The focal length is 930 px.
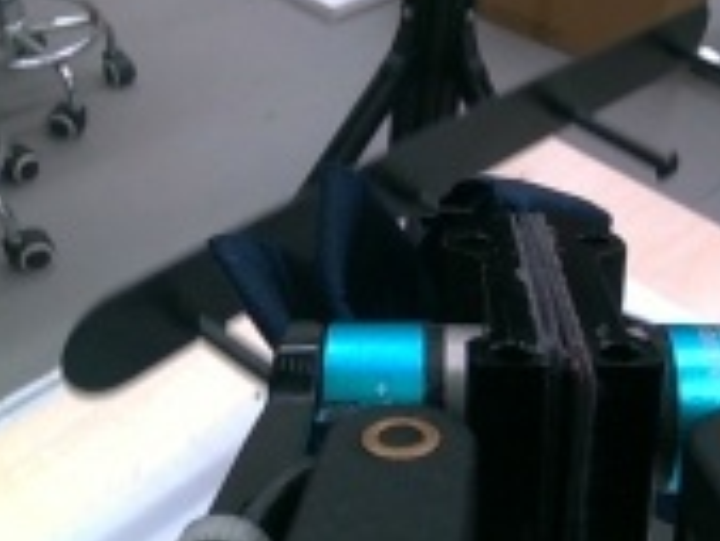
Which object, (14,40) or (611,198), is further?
(14,40)

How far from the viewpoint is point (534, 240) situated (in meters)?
0.114

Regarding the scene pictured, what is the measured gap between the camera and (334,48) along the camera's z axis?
6.500ft

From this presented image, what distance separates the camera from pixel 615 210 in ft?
1.850

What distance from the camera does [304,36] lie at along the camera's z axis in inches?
79.31

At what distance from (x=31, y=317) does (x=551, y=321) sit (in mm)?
1328

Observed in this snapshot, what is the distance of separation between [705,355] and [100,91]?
71.27 inches

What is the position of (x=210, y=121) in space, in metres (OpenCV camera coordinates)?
(-0.272, -0.277, 1.739)

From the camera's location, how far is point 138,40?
194.7 centimetres

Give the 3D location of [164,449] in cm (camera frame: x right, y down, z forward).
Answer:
(-8.3, 7.7, 40.8)

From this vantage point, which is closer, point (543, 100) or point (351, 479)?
point (351, 479)

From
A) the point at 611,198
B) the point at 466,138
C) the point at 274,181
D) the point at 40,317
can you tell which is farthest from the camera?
the point at 274,181

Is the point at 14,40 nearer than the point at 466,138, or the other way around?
the point at 466,138

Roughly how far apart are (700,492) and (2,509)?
1.203ft

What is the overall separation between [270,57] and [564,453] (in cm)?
191.4

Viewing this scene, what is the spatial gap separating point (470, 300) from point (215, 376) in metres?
0.350

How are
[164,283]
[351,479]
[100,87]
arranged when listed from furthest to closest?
[100,87] → [164,283] → [351,479]

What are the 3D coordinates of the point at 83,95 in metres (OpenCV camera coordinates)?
(-0.514, -0.328, 1.772)

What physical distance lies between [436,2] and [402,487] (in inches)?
52.07

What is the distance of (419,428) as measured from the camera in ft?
0.243

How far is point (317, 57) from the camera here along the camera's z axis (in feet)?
6.379

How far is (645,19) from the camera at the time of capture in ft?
6.118

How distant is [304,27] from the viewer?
2048mm
